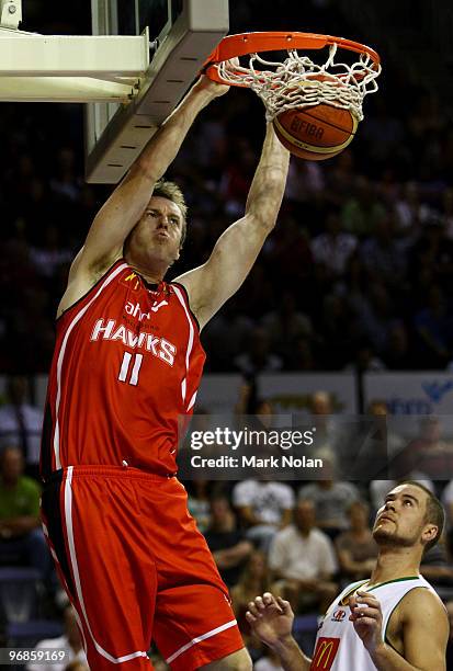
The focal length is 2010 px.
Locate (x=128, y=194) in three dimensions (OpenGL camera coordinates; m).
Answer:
(-0.33, 0.48, -6.87)

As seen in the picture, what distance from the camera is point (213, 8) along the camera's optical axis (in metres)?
6.03

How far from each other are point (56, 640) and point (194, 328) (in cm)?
496

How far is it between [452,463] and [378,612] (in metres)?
4.28

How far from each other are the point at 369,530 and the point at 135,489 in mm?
5893

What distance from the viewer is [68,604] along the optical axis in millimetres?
12923

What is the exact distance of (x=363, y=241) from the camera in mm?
17871

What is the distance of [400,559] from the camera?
24.3ft

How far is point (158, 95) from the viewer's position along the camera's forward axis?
6711 mm

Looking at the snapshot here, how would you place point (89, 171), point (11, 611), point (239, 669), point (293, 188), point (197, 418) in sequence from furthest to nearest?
point (293, 188) > point (11, 611) > point (197, 418) > point (89, 171) > point (239, 669)

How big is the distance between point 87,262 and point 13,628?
552 cm

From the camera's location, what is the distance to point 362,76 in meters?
7.53

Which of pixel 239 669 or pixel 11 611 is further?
pixel 11 611

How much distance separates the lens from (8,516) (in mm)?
13920

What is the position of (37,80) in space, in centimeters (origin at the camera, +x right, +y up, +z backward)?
(-69, 93, -734)

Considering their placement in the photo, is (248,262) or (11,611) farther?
(11,611)

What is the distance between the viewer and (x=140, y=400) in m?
6.74

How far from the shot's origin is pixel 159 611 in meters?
6.67

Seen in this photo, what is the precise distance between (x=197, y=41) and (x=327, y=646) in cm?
243

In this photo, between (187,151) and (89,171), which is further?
(187,151)

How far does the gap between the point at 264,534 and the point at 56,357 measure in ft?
20.2

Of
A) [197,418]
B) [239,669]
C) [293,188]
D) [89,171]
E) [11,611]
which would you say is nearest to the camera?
[239,669]

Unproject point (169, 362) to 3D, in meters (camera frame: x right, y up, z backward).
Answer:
(-0.20, -0.09, -6.89)
